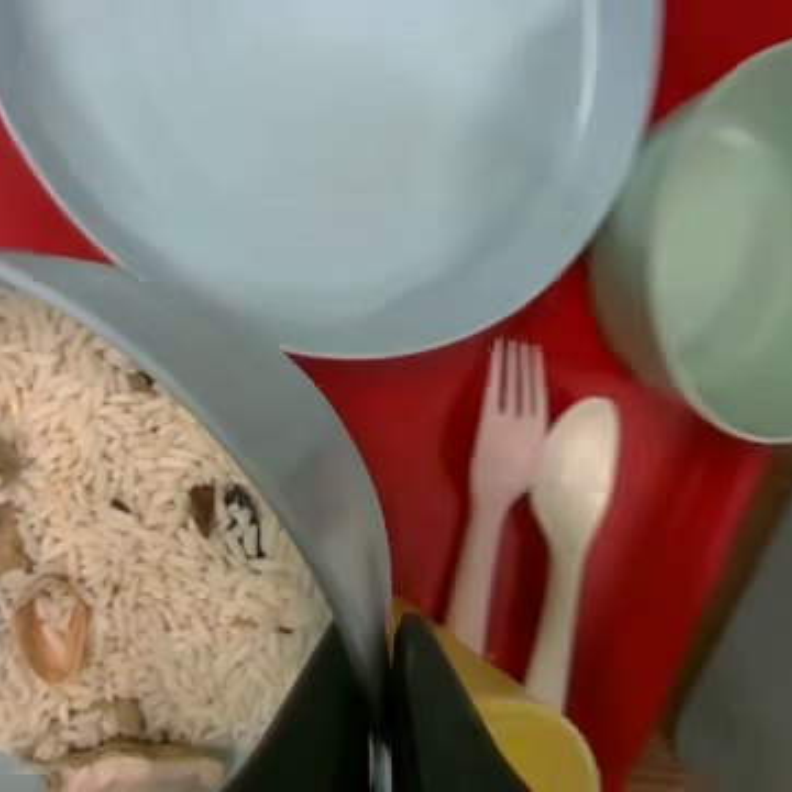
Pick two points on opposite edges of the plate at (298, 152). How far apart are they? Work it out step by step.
Actual size ≈ 16.3 cm
Edges: (40, 179), (623, 179)
Apparent size = 623 - 40 = 583 px
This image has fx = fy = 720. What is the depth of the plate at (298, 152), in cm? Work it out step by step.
Distance = focal length × actual size / apparent size = 720 × 16.3 / 583 = 20.1 cm
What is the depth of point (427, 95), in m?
0.212
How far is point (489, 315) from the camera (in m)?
0.211
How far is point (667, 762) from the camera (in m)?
0.300
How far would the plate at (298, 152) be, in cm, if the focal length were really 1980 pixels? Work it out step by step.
Distance = focal length × actual size / apparent size = 1980 × 16.3 / 583 = 55.4 cm
